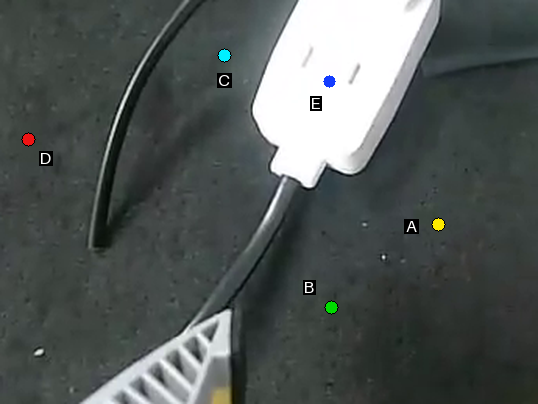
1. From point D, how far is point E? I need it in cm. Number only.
9.0
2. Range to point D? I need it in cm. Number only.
20.0
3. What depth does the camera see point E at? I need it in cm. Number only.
16.3
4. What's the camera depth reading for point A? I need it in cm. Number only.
16.9
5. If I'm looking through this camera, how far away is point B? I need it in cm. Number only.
16.9
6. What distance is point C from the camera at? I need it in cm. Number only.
19.4
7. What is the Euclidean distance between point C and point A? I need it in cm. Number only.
7.4
